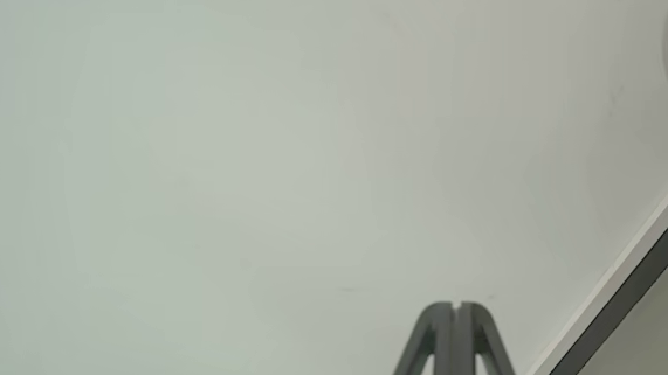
**The surface at 639,133 is less than 90 cm from camera, true? Yes or no?**
yes

**Find the distance between the surface at 201,42 and the camera.**
approximately 66.8 cm

**At what distance from the camera does the surface at 332,220 appear?**
approximately 72.4 cm

**Where along the depth axis is the surface at 269,203, counting from the camera?**
approximately 72.4 cm

**What's the distance between the surface at 201,42 and the surface at 537,305?**
approximately 51.7 cm

